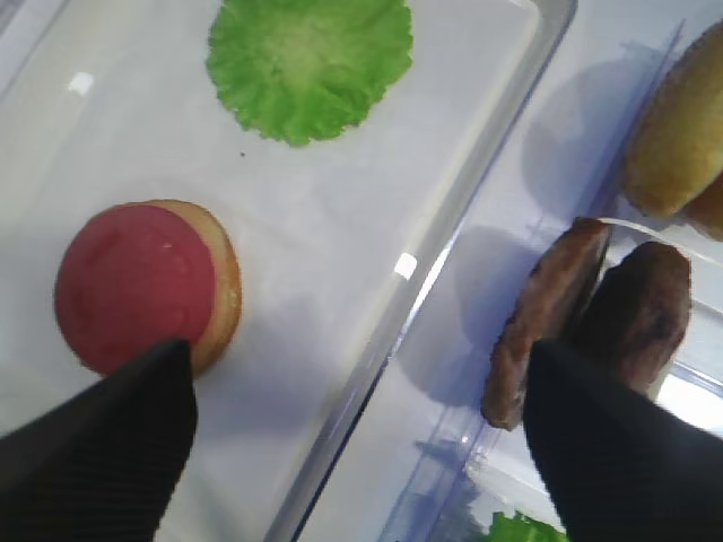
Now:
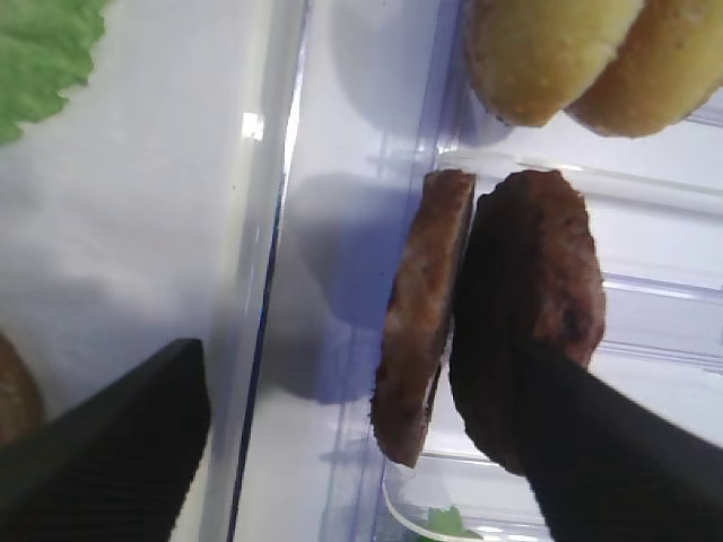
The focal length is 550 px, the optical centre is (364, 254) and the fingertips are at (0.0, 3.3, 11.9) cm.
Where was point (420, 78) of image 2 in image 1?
[581, 183]
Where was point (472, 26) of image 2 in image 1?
[633, 138]
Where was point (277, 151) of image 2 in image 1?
[465, 194]
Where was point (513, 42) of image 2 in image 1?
[661, 144]
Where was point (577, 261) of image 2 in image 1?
[674, 287]
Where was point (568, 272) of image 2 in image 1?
[666, 292]
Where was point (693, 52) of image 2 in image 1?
out of view
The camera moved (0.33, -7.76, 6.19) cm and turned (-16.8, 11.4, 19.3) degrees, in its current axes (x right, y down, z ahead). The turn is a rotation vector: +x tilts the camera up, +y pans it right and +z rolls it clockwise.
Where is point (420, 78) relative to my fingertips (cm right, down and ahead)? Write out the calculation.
Same point in image 1: (581, 183)
Lens distortion: small
Without the rotation = (581, 183) rotated by (16.8, -11.4, -19.3) degrees = (414, -37)
Shift in y = -37 - 78 = -115 px
Pixels from centre = -37 - 254 = -291 px
Depth = (focal length * move down - pixels from centre * move ahead) / shift = (550 * (-7.76) - (-291) * 6.19) / (-115) = (-4268 - (-1801.29)) / (-115) = -2466.71 / (-115) = 21.4 cm
Right of the camera = (x - centre x) * depth / focal length = (420 - 364) * 21.4 / 550 = 2.2 cm
Down from the camera = (y - centre y) * depth / focal length = (78 - 254) * 21.4 / 550 = -6.8 cm
From the fingertips = (right, down, depth) - fingertips = (2.2, -6.8, 21.4) - (0.0, 3.3, 11.9) = (2.2, -10.1, 9.5) cm
Between the fingers? no
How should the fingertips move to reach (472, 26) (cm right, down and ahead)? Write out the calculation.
Same point in image 1: (633, 138)
Lens distortion: small
Without the rotation = (633, 138) rotated by (16.8, -11.4, -19.3) degrees = (452, -103)
Shift in y = -103 - 26 = -129 px
Pixels from centre = -103 - 254 = -357 px
Depth = (focal length * move down - pixels from centre * move ahead) / shift = (550 * (-7.76) - (-357) * 6.19) / (-129) = (-4268 - (-2209.83)) / (-129) = -2058.17 / (-129) = 16.0 cm
Right of the camera = (x - centre x) * depth / focal length = (472 - 364) * 16.0 / 550 = 3.1 cm
Down from the camera = (y - centre y) * depth / focal length = (26 - 254) * 16.0 / 550 = -6.6 cm
From the fingertips = (right, down, depth) - fingertips = (3.1, -6.6, 16.0) - (0.0, 3.3, 11.9) = (3.1, -9.9, 4.1) cm
Between the fingers? no
